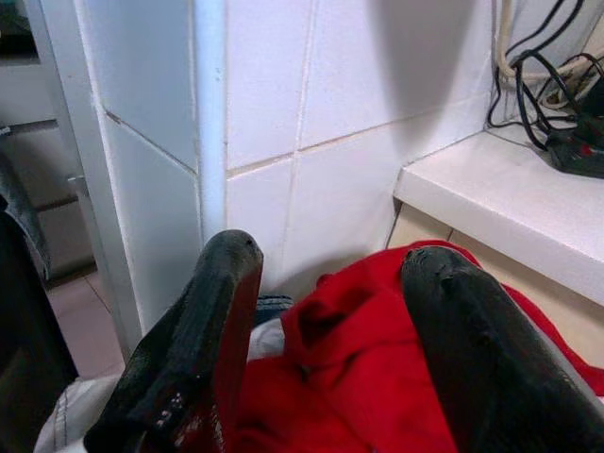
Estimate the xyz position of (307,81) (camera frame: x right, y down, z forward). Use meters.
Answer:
(0.004, -0.081, 0.220)

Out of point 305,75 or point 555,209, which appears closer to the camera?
point 305,75

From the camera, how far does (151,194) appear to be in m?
0.270

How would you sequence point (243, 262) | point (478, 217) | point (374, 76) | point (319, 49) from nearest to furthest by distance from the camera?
point (243, 262)
point (319, 49)
point (374, 76)
point (478, 217)

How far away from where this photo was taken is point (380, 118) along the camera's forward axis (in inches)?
11.76

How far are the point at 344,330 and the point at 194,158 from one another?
0.403 feet

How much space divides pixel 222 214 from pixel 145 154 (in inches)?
2.94

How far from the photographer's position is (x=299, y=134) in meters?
0.237

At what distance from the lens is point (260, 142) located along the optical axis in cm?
21.6

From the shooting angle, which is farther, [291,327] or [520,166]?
[520,166]

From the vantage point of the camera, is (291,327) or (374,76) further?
(374,76)

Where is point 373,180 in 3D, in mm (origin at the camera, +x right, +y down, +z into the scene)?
(66, -37, 342)

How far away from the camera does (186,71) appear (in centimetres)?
18.8

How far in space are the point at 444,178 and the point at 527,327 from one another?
0.326 meters

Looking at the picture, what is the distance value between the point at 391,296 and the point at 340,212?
0.144 m

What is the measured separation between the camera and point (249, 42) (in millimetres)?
178

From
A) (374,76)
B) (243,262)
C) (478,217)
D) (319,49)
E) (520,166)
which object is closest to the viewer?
(243,262)

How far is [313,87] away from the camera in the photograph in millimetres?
226

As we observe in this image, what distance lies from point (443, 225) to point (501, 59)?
0.197 metres

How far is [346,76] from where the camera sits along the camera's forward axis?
0.799 feet

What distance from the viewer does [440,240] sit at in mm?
371

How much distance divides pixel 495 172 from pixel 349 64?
236 millimetres

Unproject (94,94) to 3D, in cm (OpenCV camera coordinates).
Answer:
(-14.3, -8.9, 26.4)
